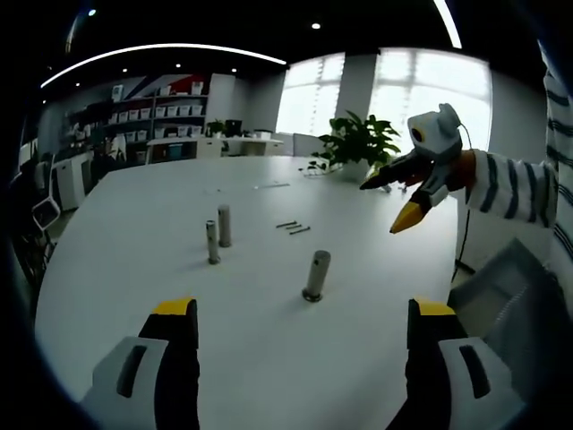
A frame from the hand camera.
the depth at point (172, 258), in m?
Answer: roughly 0.234 m
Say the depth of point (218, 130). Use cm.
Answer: roughly 287.2 cm
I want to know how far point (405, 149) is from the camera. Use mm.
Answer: roughly 2090 mm
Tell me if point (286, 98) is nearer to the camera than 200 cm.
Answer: no
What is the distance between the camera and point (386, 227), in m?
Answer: roughly 0.453 m
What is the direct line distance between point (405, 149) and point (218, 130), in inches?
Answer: roughly 118.4 in
